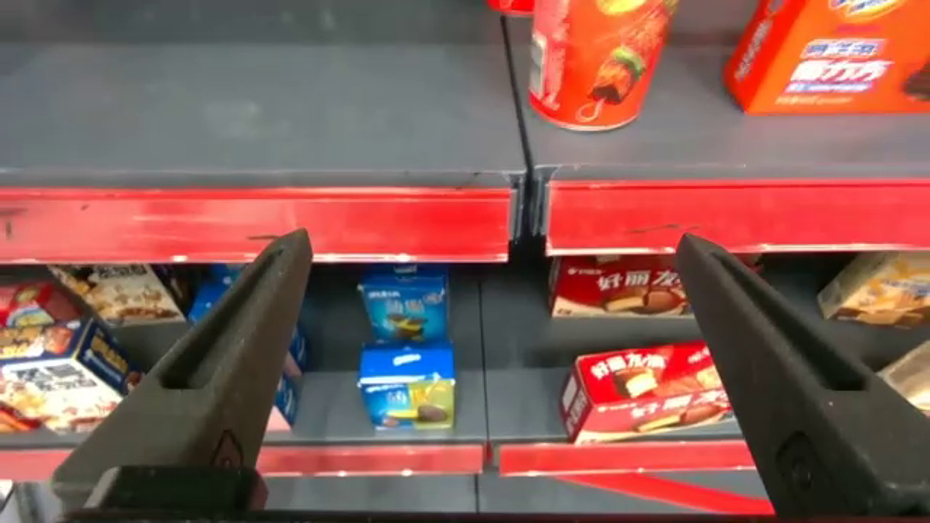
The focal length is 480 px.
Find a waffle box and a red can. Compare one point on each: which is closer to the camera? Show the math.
Waffle box: at (641, 391), depth: about 48.7 cm
Red can: at (599, 37), depth: about 22.7 cm
Depths: 22.7 < 48.7
Closer: red can
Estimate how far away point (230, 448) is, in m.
0.078
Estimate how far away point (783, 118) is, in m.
0.270
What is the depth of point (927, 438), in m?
0.068
